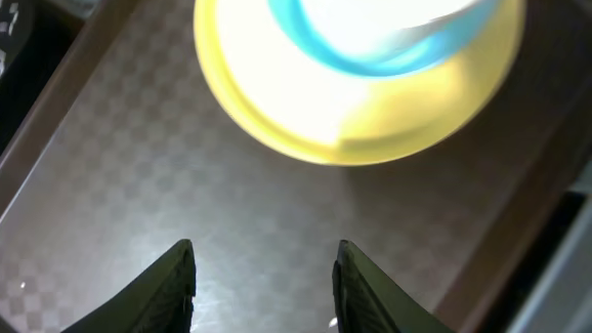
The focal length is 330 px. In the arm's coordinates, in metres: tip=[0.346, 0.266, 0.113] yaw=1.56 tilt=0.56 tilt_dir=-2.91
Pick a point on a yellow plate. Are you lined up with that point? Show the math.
Yellow plate: pixel (402, 113)
Spot straight below the gripper: (289, 223)
Offset right in the picture ≈ 0.067 m
Offset up in the picture ≈ 0.067 m
Picture right, in the arm's axes = (cos(yaw), sin(yaw)) = (cos(1.56), sin(1.56)) = (0.011, 1.000)
Picture up, in the arm's axes = (-sin(yaw), cos(yaw)) = (-1.000, 0.011)
Move = offset right × picture right + offset up × picture up = 0.067 × (0.011, 1.000) + 0.067 × (-1.000, 0.011) = (-0.066, 0.068) m
Goal = tip + move = (0.346, 0.266) + (-0.066, 0.068) = (0.280, 0.334) m
Length of the move = √((-0.066)² + 0.068²) = 0.095 m
Lined up (within 0.02 m)? 0.095 ≥ 0.02, so no
